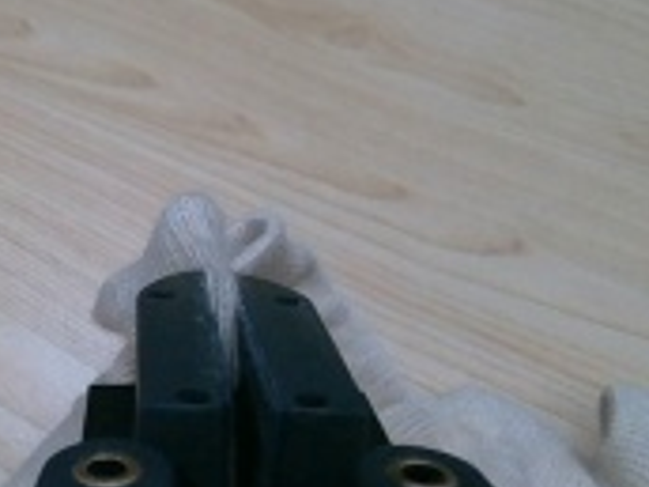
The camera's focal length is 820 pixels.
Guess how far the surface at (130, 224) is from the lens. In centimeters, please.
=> 21.1 centimeters
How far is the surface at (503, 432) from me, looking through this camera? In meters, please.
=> 0.177 meters
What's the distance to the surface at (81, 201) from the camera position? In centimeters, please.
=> 21.4 centimeters
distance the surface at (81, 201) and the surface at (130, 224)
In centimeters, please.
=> 1.6 centimeters
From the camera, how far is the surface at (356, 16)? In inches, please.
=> 11.4 inches
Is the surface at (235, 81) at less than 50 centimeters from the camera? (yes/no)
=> Yes
